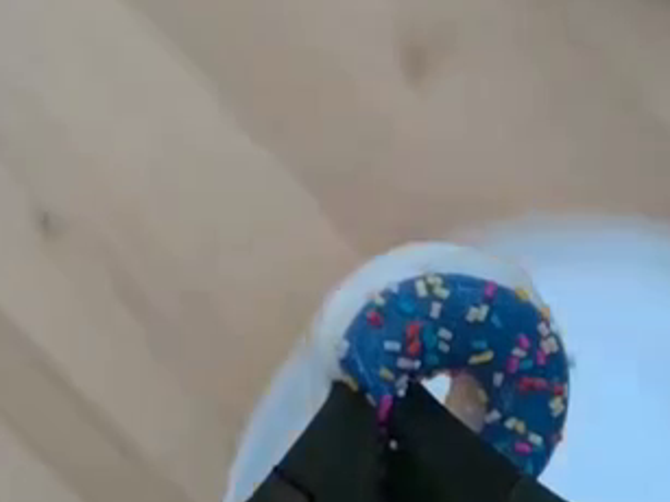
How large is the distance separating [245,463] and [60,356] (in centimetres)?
6.8

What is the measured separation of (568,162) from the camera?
219 mm

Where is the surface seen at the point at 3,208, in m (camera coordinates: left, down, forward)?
(0.103, -0.013, 0.216)

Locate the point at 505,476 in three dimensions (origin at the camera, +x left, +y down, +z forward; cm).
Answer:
(-1.7, 2.3, 7.1)

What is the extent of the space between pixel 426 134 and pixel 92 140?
0.102 meters

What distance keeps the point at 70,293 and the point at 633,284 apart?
172 millimetres

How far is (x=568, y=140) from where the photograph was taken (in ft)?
0.716

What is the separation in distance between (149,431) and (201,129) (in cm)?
9.6

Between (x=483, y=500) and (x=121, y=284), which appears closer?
(x=483, y=500)

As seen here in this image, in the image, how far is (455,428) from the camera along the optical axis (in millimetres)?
85

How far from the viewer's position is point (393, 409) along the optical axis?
93 mm

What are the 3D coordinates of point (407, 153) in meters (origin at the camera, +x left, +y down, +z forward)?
(-0.022, -0.029, 0.218)

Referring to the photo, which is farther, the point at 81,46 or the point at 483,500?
the point at 81,46

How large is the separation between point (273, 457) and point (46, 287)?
89mm

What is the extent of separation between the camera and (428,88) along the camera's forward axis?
8.54 inches

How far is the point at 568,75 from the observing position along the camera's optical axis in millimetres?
217

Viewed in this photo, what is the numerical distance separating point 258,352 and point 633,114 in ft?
0.448

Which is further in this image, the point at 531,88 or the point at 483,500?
the point at 531,88

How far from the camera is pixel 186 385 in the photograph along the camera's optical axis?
0.219 m

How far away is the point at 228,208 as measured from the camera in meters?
0.217

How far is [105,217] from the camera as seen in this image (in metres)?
0.217
